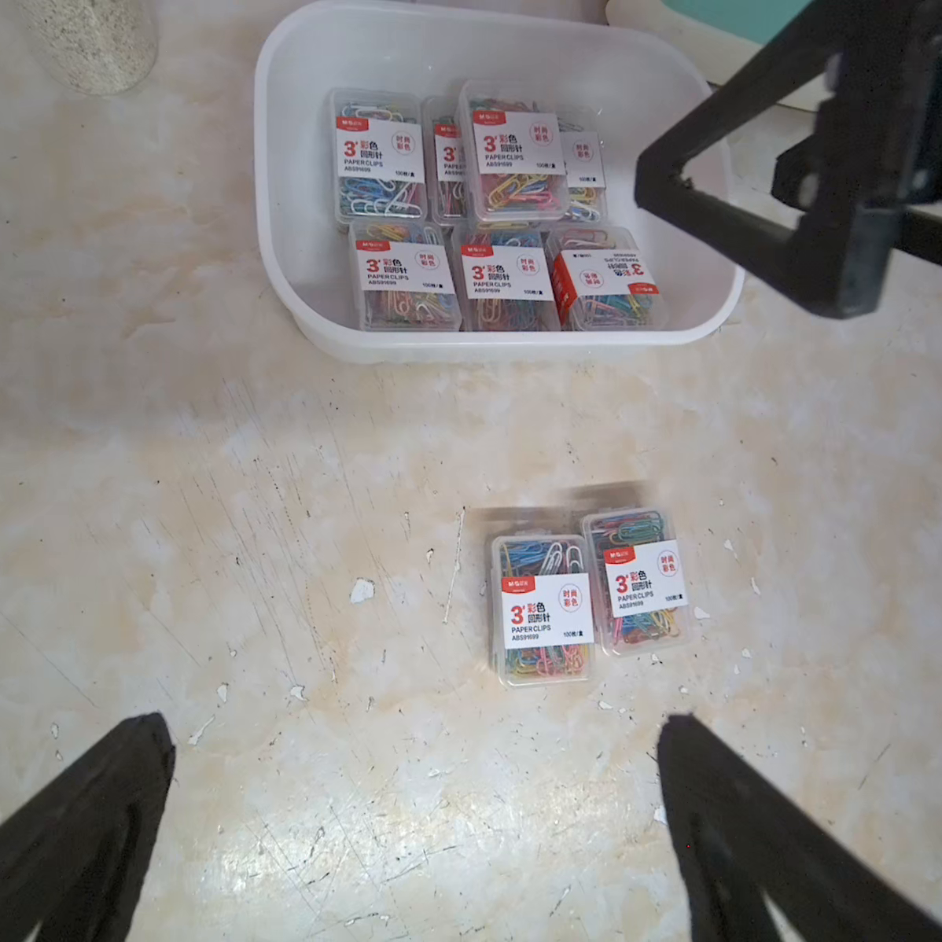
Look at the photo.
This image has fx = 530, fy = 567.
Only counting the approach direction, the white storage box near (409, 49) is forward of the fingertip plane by 11in.
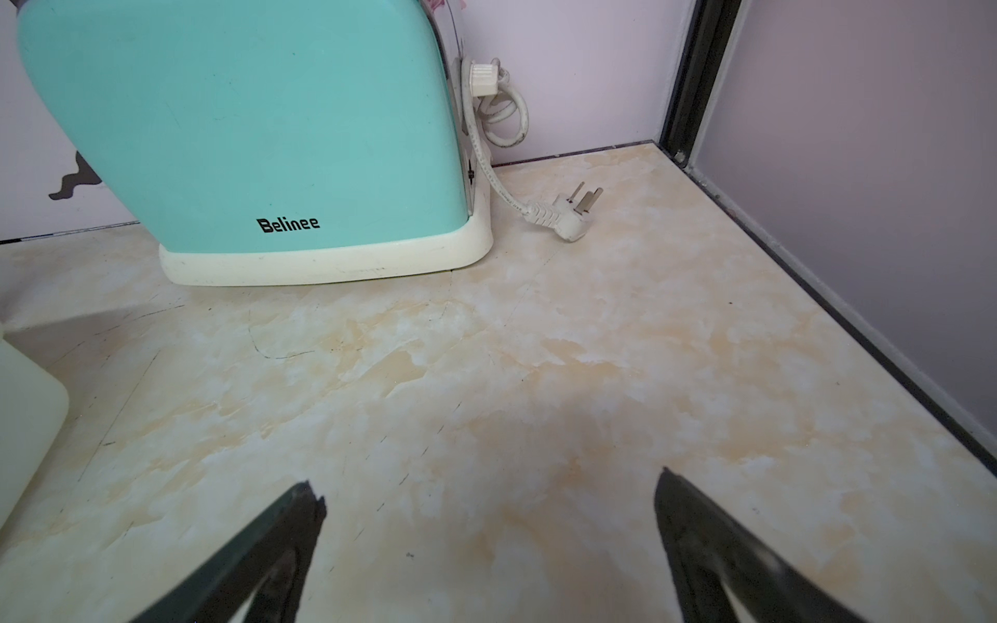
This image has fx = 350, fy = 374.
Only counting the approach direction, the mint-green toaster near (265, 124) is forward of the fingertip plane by 7in.
